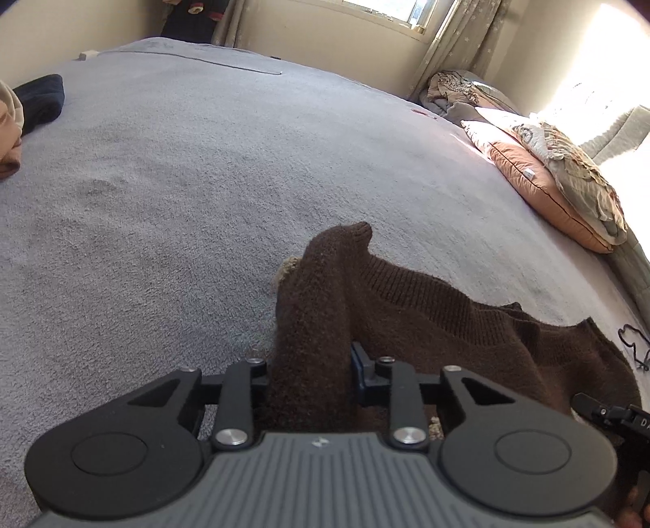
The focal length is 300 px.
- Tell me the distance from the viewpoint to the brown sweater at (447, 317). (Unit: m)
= 0.206
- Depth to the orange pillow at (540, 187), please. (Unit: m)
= 0.565
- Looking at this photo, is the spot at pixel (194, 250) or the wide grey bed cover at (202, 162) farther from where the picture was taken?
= wide grey bed cover at (202, 162)
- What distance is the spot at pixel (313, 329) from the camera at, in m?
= 0.124
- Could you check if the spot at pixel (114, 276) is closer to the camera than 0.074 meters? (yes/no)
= No
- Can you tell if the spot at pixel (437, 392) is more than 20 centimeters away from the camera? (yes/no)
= No
